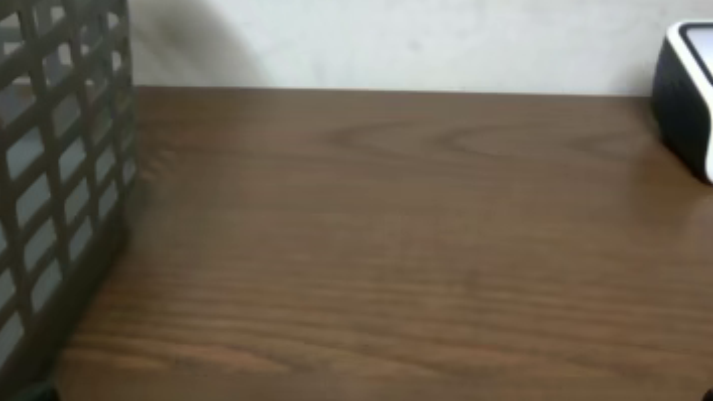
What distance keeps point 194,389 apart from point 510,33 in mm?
422

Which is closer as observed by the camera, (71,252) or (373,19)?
(71,252)

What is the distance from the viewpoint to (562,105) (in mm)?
592

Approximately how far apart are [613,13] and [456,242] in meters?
0.30

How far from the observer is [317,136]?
0.54m

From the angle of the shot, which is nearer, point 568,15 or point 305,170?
point 305,170

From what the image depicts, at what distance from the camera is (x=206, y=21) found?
23.53 inches

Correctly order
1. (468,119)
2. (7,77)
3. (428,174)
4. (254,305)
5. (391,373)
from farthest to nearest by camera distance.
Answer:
(468,119) > (428,174) > (254,305) > (391,373) > (7,77)

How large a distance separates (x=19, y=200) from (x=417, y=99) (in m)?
0.40

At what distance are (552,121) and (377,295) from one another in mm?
275

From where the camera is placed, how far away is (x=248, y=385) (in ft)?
1.05

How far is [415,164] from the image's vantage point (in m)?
0.50

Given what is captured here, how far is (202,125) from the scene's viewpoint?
21.97 inches

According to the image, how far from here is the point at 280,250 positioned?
16.18 inches

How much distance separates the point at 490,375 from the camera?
32.3 centimetres

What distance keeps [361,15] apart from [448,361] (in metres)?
0.36

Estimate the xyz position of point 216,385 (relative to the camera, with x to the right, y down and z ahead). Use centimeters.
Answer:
(-6.8, 9.0, 32.0)

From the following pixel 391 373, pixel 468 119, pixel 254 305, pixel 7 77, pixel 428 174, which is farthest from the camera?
pixel 468 119

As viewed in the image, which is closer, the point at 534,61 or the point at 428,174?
the point at 428,174

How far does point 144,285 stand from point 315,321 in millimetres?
105

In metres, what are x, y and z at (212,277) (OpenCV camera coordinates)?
(-0.085, 0.045, 0.390)

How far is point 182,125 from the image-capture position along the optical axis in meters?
0.56

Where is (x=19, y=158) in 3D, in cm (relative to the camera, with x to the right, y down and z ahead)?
(-13.4, -1.7, 26.3)
